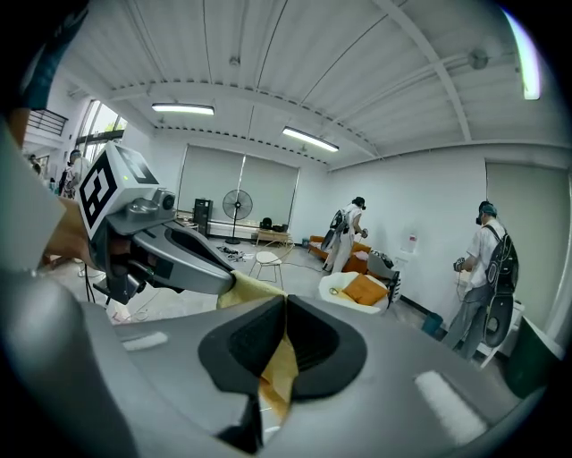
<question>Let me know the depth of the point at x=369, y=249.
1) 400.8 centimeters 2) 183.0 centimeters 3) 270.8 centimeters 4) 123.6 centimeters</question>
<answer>3</answer>
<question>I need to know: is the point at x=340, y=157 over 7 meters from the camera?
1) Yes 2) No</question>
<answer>2</answer>
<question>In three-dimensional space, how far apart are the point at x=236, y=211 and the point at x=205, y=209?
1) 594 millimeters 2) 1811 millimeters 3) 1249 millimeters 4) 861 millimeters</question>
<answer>4</answer>
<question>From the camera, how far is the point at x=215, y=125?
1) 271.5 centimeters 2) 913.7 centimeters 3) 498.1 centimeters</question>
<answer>1</answer>
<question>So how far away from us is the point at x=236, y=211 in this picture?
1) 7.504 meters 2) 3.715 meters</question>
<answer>2</answer>
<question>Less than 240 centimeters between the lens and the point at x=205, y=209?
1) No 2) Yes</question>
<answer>1</answer>
